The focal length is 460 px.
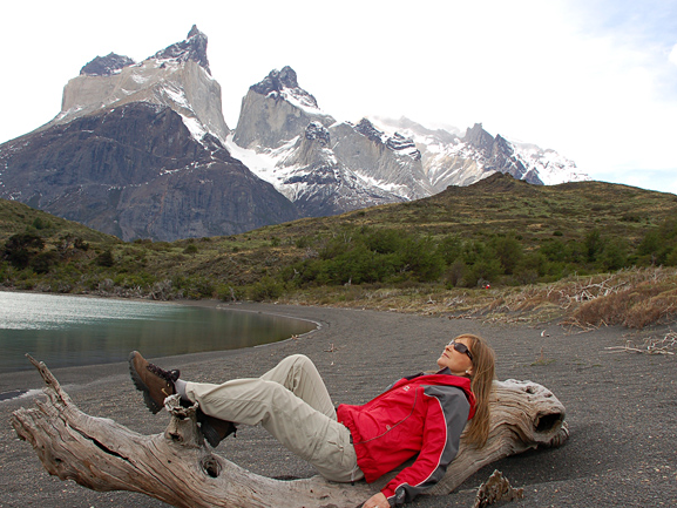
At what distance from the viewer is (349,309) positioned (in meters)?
34.3

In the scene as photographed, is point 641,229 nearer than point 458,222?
Yes

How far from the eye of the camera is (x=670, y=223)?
48231 millimetres

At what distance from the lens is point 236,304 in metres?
46.3

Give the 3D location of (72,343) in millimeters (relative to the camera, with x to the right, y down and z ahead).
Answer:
(-10080, 3397, 17339)

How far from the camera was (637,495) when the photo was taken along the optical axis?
281 centimetres

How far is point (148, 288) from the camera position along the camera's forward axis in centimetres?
5491

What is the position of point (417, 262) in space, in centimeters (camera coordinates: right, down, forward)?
(836, 94, 4922)

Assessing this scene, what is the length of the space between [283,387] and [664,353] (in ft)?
23.3

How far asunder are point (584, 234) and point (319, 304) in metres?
39.8

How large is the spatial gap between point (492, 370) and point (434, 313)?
19.8 metres

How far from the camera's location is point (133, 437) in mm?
3099

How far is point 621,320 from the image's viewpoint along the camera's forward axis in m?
11.1

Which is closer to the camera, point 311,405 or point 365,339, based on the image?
point 311,405

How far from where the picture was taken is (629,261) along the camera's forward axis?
135ft

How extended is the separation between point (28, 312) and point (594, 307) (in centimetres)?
3068

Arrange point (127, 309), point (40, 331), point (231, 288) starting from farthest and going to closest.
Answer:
point (231, 288) > point (127, 309) > point (40, 331)

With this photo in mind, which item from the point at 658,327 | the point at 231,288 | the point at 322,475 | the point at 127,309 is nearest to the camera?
the point at 322,475

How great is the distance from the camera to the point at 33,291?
55897 mm

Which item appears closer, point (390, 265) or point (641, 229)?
point (390, 265)

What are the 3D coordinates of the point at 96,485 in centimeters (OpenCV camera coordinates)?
(-160, 154, 302)

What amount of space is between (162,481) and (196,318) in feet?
97.6

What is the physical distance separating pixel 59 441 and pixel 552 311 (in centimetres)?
1503
